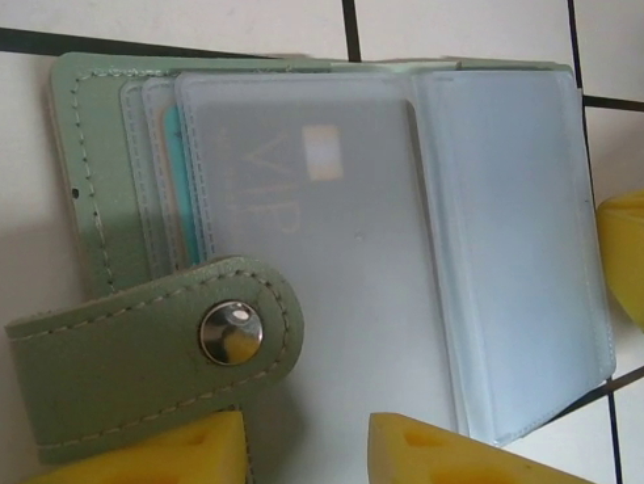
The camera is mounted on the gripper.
Question: the camera and the spot at pixel (328, 289) more than 0.066 metres apart?
Answer: Yep.

Question: Which one is deeper in the image, the spot at pixel (363, 163) or the spot at pixel (256, 319)?
Answer: The spot at pixel (363, 163), I'd say.

Question: If you measured from the camera, would the spot at pixel (308, 7) or the spot at pixel (556, 327) be closer?
Answer: The closer one is the spot at pixel (308, 7).

Question: Estimate the camera's range to the spot at pixel (182, 362). In m, please.
Answer: Its depth is about 0.078 metres.

Question: I want to know how far the spot at pixel (3, 110) is from the camera. In m, please.
Answer: Depth: 0.081 metres.

Question: Give me the direct distance from the spot at pixel (328, 289) to the spot at pixel (182, 362). In m, please.
Answer: The distance is about 0.038 metres.

Question: How distant is the spot at pixel (3, 110) from the spot at pixel (308, 7) (m)?
Answer: Around 0.069 metres, point to point.

